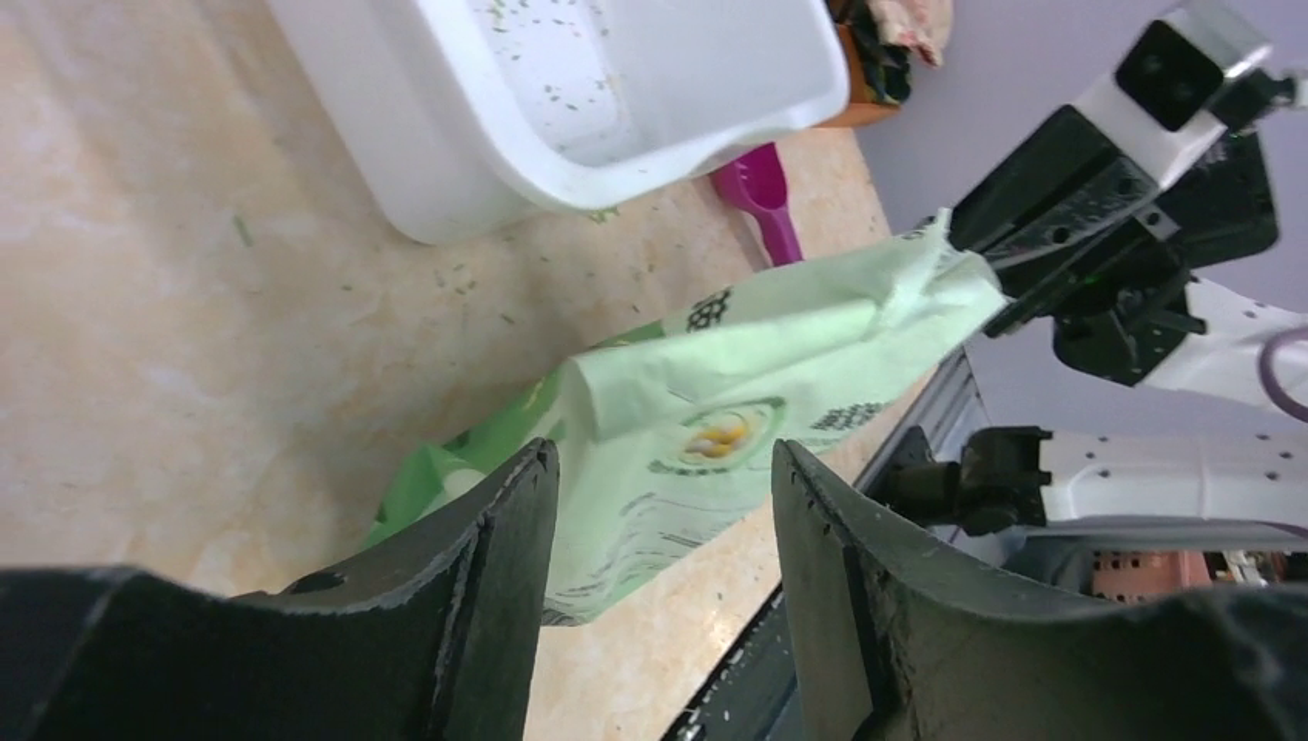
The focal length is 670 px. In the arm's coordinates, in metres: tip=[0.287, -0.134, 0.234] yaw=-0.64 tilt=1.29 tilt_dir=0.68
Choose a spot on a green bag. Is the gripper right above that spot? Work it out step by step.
Green bag: at (796, 351)
Going straight down, the gripper lands at: (347, 528)
Gap right in the picture: about 0.048 m
Gap up in the picture: about 0.037 m
Picture right, in the arm's axes = (cos(yaw), sin(yaw)) = (cos(-0.64), sin(-0.64)) = (0.802, -0.597)
Picture up, in the arm's axes = (-sin(yaw), cos(yaw)) = (0.597, 0.802)
Move = gap right * picture right + gap up * picture up = 0.048 * (0.802, -0.597) + 0.037 * (0.597, 0.802) = (0.061, 0.001) m
New position = tip + move = (0.287, -0.134) + (0.061, 0.001) = (0.348, -0.133) m
Distance to move = sqrt(0.061^2 + 0.001^2) = 0.061 m
Lined up (within 0.02 m)? 0.061 >= 0.02, so no
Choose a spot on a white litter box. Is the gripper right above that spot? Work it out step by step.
White litter box: at (602, 101)
Going straight down, the gripper lands at: (347, 528)
Gap right in the picture: about 0.128 m
Gap up in the picture: about 0.311 m
Picture right, in the arm's axes = (cos(yaw), sin(yaw)) = (cos(-0.64), sin(-0.64)) = (0.802, -0.597)
Picture up, in the arm's axes = (-sin(yaw), cos(yaw)) = (0.597, 0.802)
Move = gap right * picture right + gap up * picture up = 0.128 * (0.802, -0.597) + 0.311 * (0.597, 0.802) = (0.288, 0.173) m
New position = tip + move = (0.287, -0.134) + (0.288, 0.173) = (0.575, 0.039) m
Distance to move = sqrt(0.288^2 + 0.173^2) = 0.336 m
Lined up (within 0.02 m)? 0.336 >= 0.02, so no
